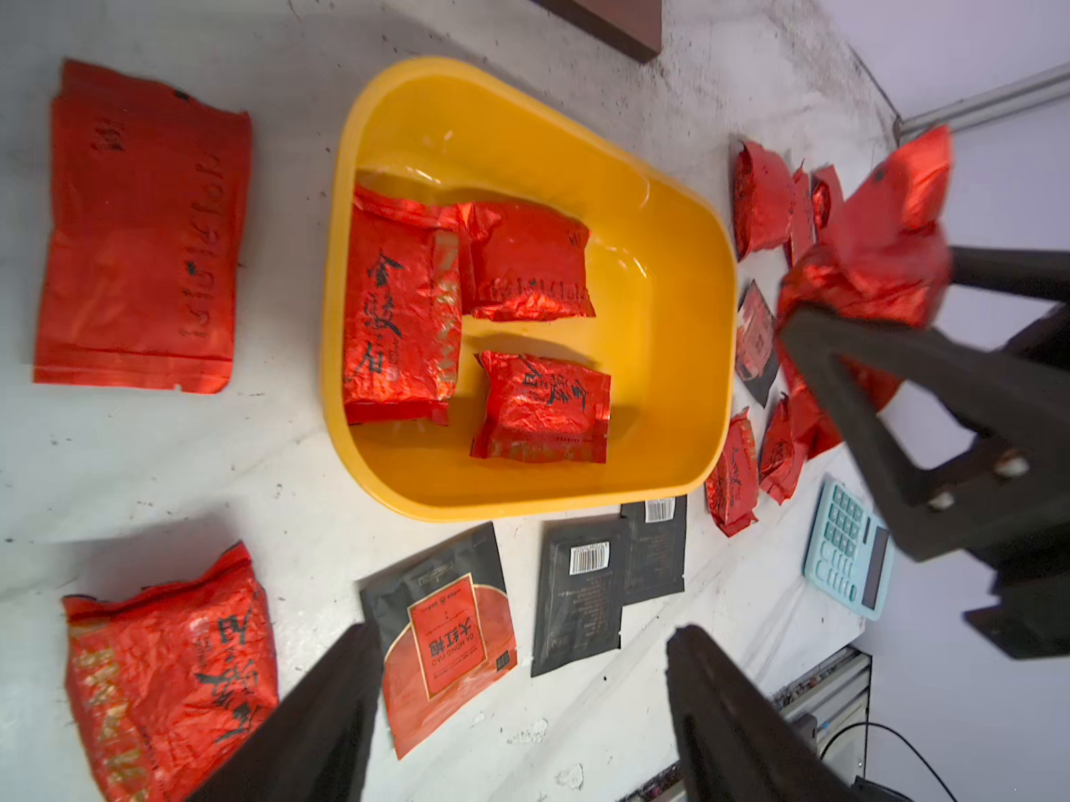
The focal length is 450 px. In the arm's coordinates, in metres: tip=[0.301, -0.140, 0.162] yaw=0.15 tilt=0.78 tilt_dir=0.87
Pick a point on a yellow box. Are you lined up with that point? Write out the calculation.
Yellow box: pixel (445, 138)
Where the gripper would land if lowered straight down: (343, 513)
Gap right in the picture ~ 0.032 m
Gap up in the picture ~ 0.160 m
Picture right, in the arm's axes = (cos(yaw), sin(yaw)) = (cos(0.15), sin(0.15)) = (0.989, 0.149)
Picture up, in the arm's axes = (-sin(yaw), cos(yaw)) = (-0.149, 0.989)
Move = gap right * picture right + gap up * picture up = 0.032 * (0.989, 0.149) + 0.160 * (-0.149, 0.989) = (0.008, 0.163) m
Target = tip + move = (0.301, -0.140) + (0.008, 0.163) = (0.309, 0.023) m
Length of the move = sqrt(0.008**2 + 0.163**2) = 0.163 m
Lined up (within 0.02 m)? 0.163 >= 0.02, so no
